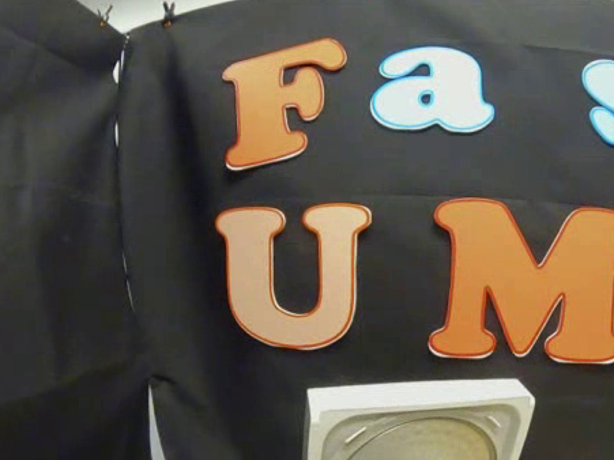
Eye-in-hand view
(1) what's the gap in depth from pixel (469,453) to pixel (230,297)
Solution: 530 mm
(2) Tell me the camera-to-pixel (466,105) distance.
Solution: 768 mm
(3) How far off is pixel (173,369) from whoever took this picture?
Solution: 933 mm
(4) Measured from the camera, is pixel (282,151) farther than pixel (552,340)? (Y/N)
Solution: Y
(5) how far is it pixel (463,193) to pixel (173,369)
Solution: 762 mm
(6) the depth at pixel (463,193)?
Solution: 749 mm
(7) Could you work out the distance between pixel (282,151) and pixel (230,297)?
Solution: 362 mm
